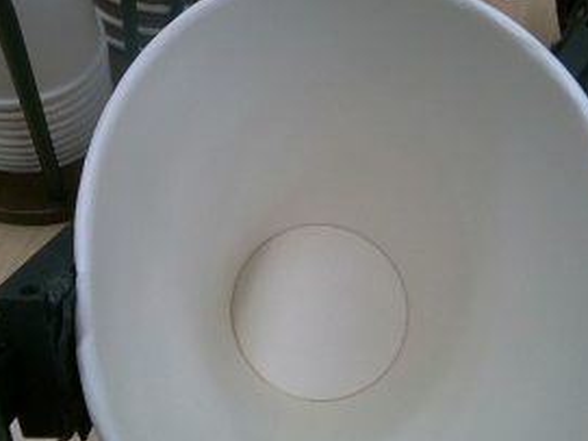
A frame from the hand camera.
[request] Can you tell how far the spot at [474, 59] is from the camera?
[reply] The camera is 8.6 cm from the spot at [474, 59].
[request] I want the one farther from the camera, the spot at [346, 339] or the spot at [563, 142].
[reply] The spot at [346, 339].
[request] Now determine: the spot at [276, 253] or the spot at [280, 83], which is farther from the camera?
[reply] It's the spot at [276, 253].
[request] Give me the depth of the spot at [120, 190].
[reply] 7.8 cm.
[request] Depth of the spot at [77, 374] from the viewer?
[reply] It's 6.9 cm away.
